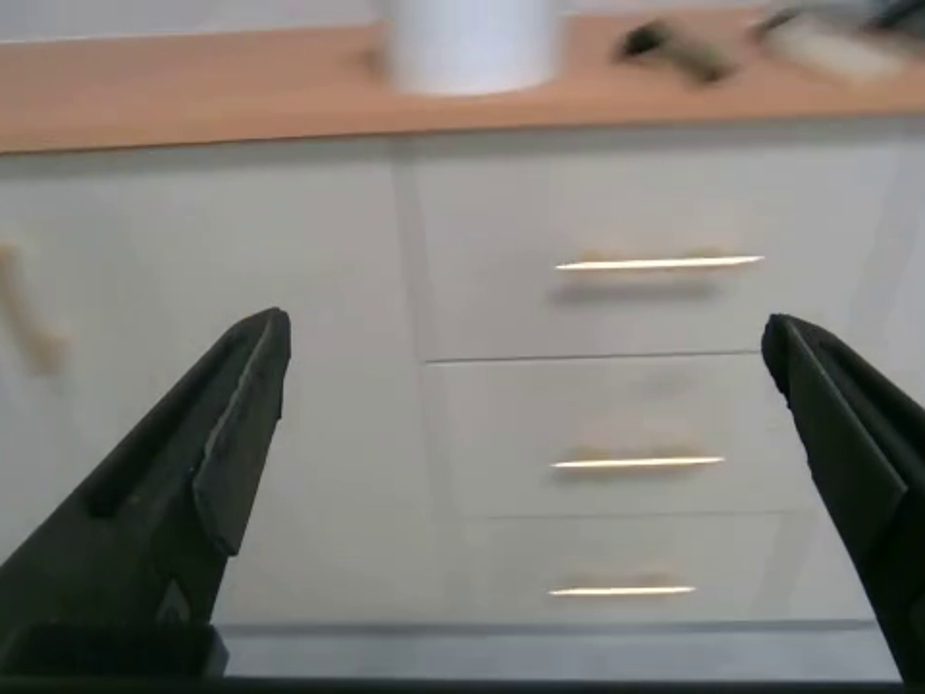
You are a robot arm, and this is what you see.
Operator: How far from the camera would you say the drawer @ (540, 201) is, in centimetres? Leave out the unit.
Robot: 51.5
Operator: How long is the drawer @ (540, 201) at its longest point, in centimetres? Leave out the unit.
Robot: 38.3
